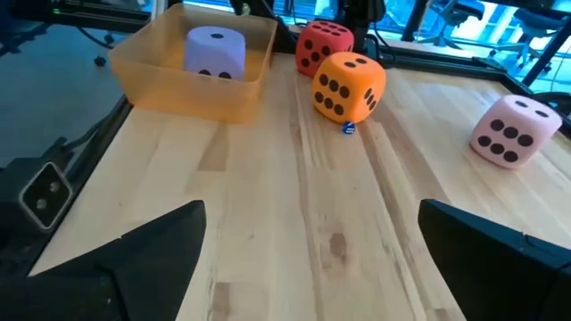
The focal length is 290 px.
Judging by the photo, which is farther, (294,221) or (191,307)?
(294,221)

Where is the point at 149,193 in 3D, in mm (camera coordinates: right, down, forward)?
(-144, 34, 289)

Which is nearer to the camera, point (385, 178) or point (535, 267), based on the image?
point (535, 267)

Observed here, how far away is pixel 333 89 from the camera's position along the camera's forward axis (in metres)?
0.408

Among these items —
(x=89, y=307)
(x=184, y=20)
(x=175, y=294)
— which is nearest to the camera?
(x=89, y=307)

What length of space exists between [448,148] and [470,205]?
11.2 cm

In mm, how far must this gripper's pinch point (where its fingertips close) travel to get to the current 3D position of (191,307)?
168

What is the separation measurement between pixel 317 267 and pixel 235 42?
1.005ft

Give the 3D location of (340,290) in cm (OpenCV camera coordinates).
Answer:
(4.2, 11.3, 24.6)

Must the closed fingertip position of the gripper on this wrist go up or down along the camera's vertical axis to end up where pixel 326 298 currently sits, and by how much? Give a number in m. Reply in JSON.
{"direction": "down", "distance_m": 0.098}

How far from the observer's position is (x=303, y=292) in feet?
0.786

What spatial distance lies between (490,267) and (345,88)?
0.344 m

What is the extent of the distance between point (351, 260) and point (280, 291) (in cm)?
7.3

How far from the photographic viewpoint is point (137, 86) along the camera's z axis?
363 millimetres

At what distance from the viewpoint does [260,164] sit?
34.4 cm

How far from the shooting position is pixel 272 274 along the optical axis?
0.811 feet

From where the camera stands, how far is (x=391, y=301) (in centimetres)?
24.5

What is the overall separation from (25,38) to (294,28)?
2.474 metres

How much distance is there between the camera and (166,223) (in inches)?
3.21

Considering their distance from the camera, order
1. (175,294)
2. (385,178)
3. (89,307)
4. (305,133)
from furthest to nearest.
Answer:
1. (305,133)
2. (385,178)
3. (175,294)
4. (89,307)

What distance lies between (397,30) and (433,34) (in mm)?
539

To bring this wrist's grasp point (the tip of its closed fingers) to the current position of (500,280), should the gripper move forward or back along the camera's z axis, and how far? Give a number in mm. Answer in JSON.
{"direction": "back", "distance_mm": 38}

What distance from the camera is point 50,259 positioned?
0.227 metres

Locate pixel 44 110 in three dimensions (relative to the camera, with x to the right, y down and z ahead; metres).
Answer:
(-1.357, -0.268, 1.556)

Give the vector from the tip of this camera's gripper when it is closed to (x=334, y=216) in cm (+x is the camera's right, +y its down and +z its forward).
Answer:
(3.4, 4.2, 19.5)

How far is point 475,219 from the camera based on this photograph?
0.278ft

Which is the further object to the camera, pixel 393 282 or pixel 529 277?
pixel 393 282
